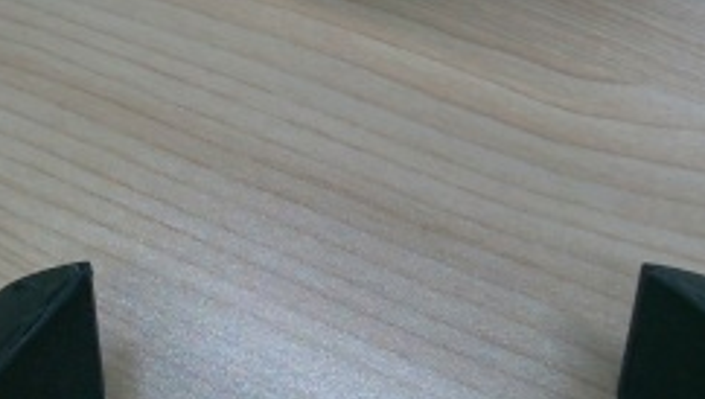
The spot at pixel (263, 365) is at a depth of 103 mm.
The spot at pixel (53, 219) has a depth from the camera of 116 mm.
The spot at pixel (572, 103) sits 137 mm from the camera.
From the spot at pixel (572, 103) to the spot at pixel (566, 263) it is 38 mm.
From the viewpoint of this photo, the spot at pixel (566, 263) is 117 mm away.
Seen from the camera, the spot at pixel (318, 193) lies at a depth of 122 mm.
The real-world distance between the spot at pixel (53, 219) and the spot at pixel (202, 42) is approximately 52 mm.
